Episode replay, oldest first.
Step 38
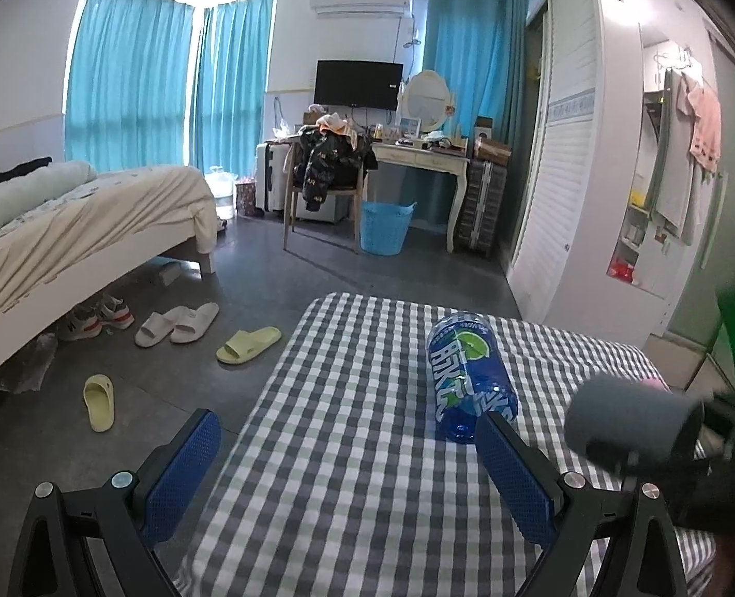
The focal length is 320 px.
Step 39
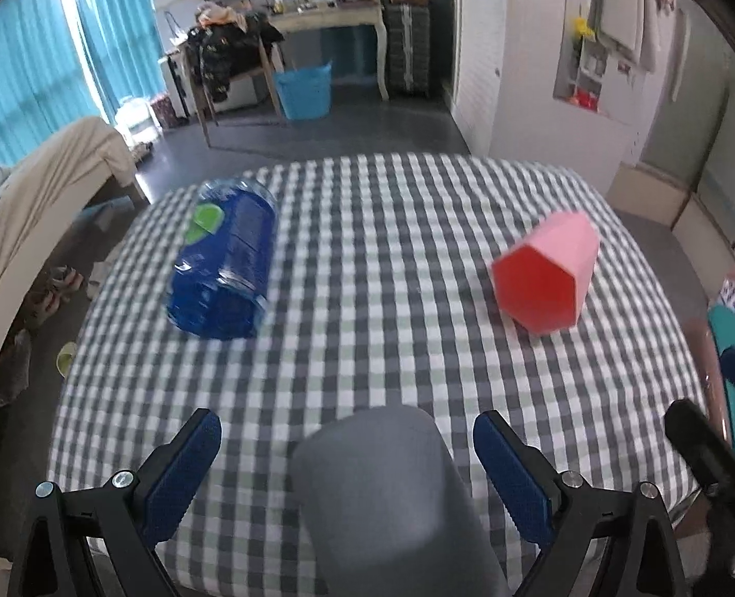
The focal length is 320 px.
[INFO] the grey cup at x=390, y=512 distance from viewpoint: 10 cm
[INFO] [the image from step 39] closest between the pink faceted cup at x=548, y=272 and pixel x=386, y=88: The pink faceted cup at x=548, y=272
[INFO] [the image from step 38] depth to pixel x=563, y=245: 112 cm
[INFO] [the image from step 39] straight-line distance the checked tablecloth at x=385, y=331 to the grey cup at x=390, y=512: 12 cm
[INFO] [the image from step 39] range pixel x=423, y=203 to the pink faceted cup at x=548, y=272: 15 cm
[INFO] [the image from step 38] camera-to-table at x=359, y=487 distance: 20 cm
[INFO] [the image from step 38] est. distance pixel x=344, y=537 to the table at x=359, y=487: 4 cm
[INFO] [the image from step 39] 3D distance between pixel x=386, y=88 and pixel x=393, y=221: 207 cm
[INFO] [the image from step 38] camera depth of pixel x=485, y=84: 201 cm
